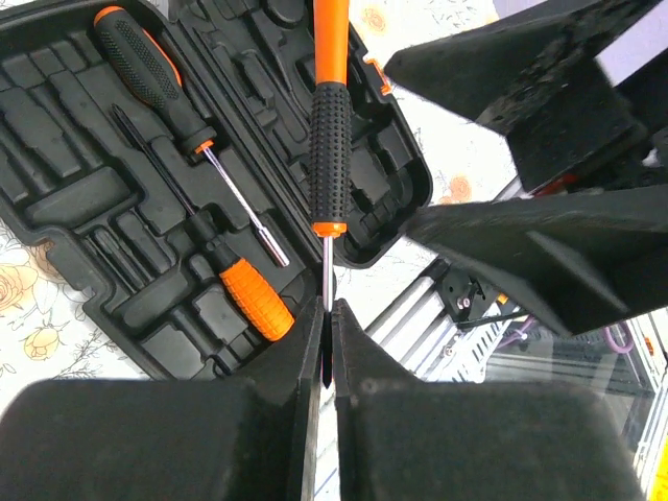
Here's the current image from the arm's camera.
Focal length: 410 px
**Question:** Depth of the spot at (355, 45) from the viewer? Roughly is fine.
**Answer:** Approximately 357mm.

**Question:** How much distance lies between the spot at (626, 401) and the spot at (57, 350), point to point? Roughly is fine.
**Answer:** Approximately 842mm.

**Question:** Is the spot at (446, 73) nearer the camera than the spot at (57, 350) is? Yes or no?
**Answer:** Yes.

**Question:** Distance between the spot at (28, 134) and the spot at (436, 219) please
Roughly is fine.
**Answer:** Approximately 227mm.

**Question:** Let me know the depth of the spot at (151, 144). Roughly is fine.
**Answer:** Approximately 254mm.

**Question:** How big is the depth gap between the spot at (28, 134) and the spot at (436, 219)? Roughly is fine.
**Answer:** Approximately 98mm.

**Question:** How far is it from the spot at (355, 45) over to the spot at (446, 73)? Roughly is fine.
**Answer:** Approximately 217mm.

